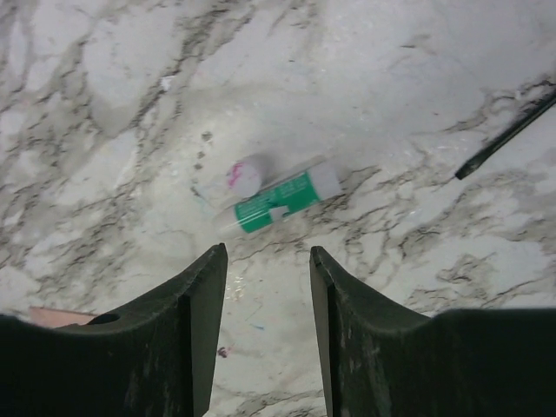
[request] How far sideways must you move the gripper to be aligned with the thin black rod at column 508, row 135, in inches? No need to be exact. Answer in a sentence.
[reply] The horizontal offset in the image from the tool tip to the thin black rod at column 508, row 135 is 5 inches to the right.
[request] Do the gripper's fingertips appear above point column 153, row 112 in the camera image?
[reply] No.
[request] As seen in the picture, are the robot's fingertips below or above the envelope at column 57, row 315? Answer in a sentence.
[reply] The robot's fingertips appear above the envelope at column 57, row 315 in the picture.
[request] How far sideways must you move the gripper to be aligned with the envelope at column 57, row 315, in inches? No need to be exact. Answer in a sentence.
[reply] The horizontal offset in the image from the tool tip to the envelope at column 57, row 315 is 6 inches to the left.
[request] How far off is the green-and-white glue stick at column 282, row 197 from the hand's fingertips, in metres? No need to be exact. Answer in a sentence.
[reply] The gap from the gripper tips to the green-and-white glue stick at column 282, row 197 is around 0.05 metres.
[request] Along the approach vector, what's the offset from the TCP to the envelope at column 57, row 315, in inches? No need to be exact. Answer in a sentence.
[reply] The along-axis distance from the fingertips to the envelope at column 57, row 315 works out to 1 inch.
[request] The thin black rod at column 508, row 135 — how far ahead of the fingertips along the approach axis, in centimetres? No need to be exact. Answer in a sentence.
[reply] The forward distance from the fingertips along the tool axis to the thin black rod at column 508, row 135 is 7 centimetres.
